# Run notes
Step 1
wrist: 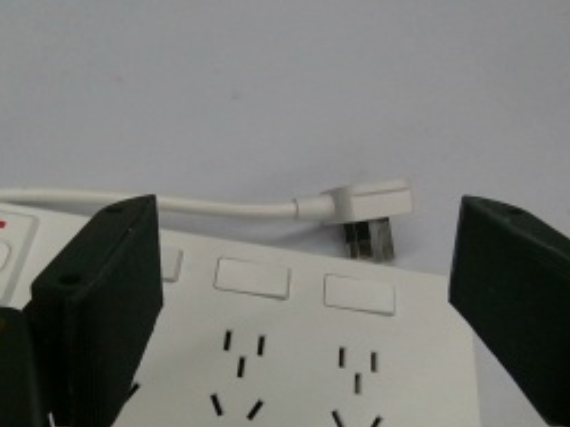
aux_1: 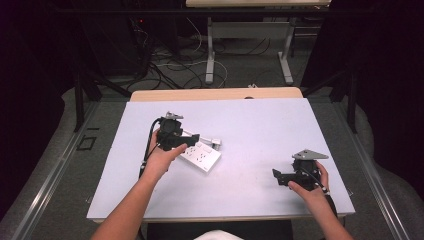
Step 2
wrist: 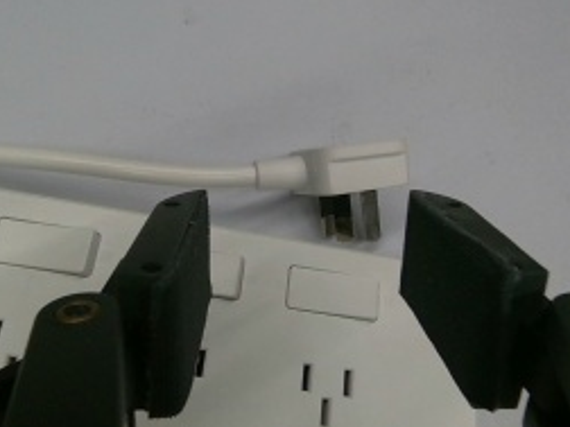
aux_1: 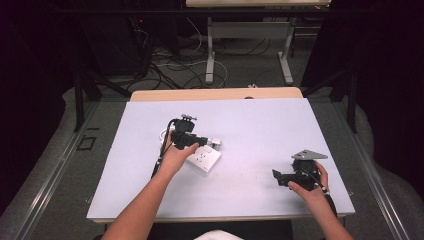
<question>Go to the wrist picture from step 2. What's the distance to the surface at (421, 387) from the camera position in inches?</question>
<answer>Looks like 5.9 inches.</answer>
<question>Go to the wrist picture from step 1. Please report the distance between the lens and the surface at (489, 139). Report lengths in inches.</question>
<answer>It's roughly 11.3 inches from the lens.</answer>
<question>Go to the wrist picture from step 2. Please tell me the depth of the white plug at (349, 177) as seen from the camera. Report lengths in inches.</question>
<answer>Depth: 6.4 inches.</answer>
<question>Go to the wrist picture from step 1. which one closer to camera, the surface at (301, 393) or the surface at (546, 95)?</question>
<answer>The surface at (301, 393) sits closer.</answer>
